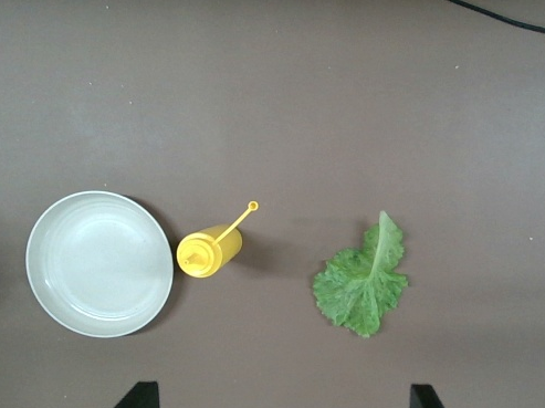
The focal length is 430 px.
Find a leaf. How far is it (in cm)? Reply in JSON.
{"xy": [359, 286], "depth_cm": 57.0}
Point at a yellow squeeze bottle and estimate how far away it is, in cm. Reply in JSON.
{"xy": [205, 250], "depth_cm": 43.2}
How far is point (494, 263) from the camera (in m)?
0.584
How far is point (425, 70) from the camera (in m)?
0.556
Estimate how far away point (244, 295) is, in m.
0.593
